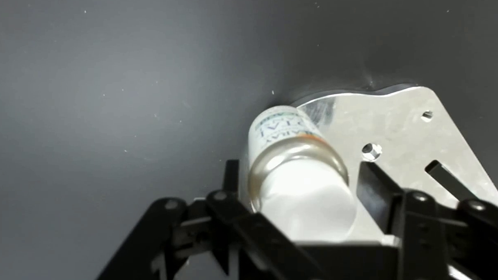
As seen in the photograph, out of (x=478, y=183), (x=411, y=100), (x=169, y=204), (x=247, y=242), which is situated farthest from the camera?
(x=478, y=183)

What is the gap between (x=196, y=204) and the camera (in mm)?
124

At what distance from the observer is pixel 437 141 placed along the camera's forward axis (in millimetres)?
225

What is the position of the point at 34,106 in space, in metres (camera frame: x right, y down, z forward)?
(-0.168, -0.026, 0.235)

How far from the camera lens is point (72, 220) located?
266mm

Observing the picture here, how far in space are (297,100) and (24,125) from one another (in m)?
0.218

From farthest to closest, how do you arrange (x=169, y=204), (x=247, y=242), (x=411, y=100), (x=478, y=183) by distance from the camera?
(x=478, y=183) → (x=411, y=100) → (x=169, y=204) → (x=247, y=242)

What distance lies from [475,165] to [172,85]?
0.788ft

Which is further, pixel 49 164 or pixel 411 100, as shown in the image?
pixel 49 164

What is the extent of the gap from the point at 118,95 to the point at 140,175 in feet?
0.223

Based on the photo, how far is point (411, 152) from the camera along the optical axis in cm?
22.7

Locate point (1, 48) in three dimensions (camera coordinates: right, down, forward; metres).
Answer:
(-0.183, -0.068, 0.222)

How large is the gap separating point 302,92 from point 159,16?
0.118 meters

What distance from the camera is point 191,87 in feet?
0.759

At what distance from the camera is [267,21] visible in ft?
0.715

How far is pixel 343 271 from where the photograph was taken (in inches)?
3.32

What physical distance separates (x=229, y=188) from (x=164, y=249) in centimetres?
4.3

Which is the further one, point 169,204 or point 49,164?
point 49,164

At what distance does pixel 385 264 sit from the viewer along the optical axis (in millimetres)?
87

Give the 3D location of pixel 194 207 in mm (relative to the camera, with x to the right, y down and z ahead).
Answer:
(-22, 27, 120)

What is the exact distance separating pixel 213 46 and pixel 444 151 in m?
0.190

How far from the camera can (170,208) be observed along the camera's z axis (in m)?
0.109

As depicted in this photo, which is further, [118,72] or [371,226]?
[371,226]
